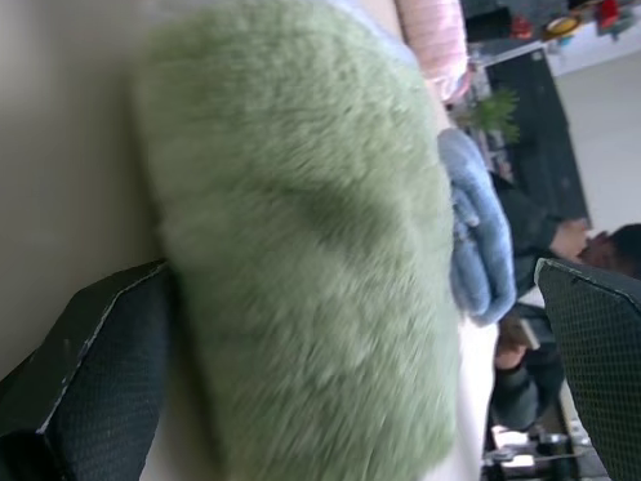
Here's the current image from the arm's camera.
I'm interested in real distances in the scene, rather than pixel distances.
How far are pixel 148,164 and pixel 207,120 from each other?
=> It's about 0.5 inches.
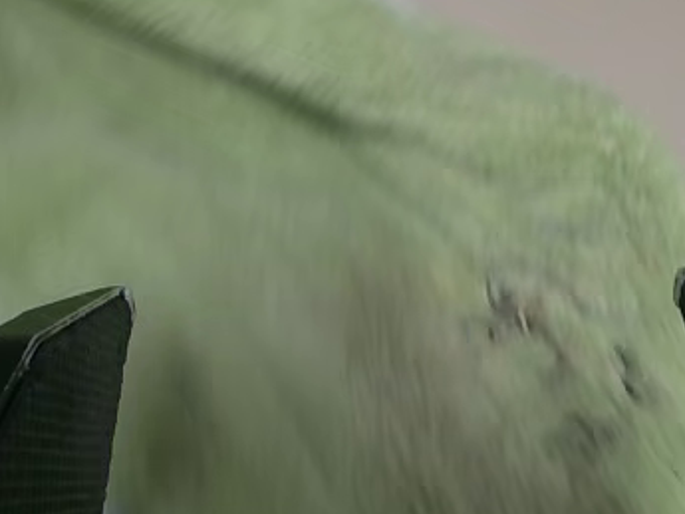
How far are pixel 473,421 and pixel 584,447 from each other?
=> It's about 1.0 inches.
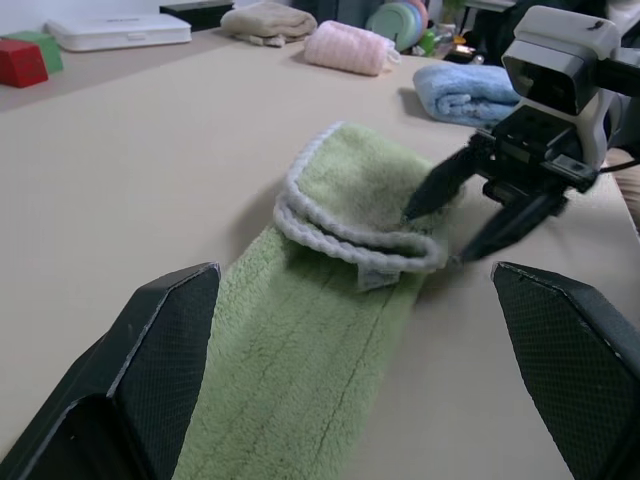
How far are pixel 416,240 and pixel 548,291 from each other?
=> It's about 5.9 inches.
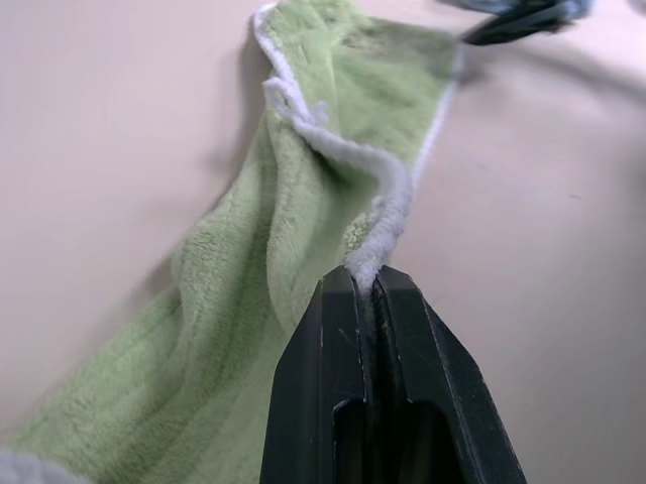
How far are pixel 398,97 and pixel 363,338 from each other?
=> It's about 10.4 inches.
